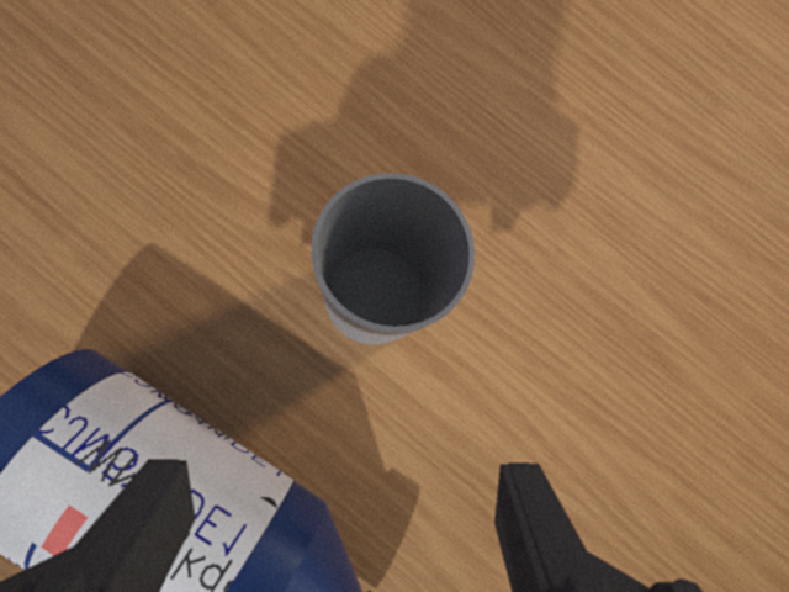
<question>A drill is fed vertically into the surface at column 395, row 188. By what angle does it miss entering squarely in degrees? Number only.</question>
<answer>88</answer>
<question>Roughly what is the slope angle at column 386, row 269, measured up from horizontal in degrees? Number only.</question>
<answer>0</answer>
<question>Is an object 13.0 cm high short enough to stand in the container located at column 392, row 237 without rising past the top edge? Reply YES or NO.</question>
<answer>NO</answer>
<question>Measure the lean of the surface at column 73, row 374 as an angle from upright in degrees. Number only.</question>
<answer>35</answer>
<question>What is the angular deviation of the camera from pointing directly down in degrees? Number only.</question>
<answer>13</answer>
